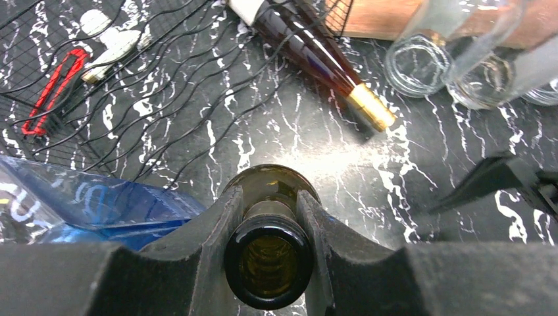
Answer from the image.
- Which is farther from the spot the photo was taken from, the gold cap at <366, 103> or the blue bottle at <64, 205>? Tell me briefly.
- Probably the gold cap.
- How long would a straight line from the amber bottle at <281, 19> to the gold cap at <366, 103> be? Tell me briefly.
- About 150 millimeters.
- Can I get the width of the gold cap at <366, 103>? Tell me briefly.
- Somewhere near 26 millimeters.
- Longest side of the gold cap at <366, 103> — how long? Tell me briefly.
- Estimated 63 millimeters.
